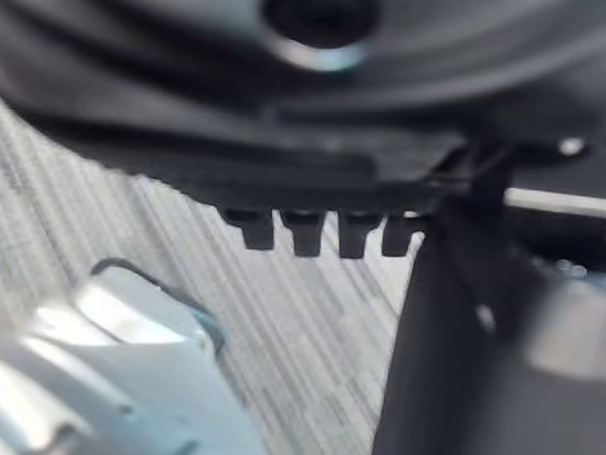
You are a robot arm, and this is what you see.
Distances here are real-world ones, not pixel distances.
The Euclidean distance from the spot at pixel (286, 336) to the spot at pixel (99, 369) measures 0.47 m.
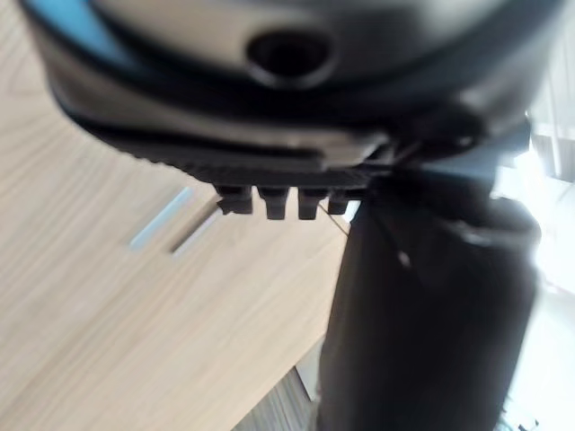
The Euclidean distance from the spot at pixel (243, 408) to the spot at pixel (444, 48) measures 0.80 m.
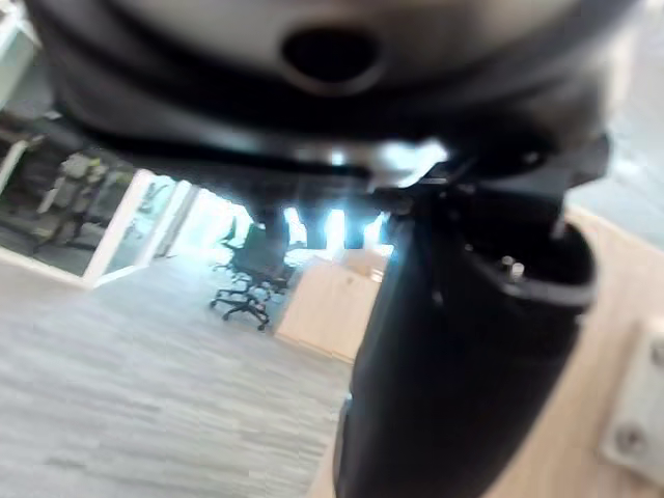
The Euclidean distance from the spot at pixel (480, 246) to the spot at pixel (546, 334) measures 0.02 m.
